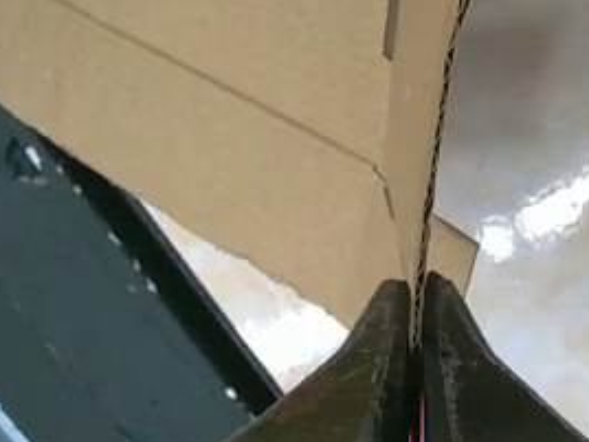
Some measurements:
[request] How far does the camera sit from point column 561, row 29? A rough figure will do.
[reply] Estimated at 24 cm.
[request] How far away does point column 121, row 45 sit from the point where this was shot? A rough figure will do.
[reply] It's roughly 29 cm from the lens.
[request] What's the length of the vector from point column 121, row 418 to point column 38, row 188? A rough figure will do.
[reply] 11 cm
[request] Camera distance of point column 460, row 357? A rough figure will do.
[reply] Close to 10 cm.
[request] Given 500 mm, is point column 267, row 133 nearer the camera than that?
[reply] Yes
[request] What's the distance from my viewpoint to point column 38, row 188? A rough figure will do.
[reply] Roughly 35 cm.
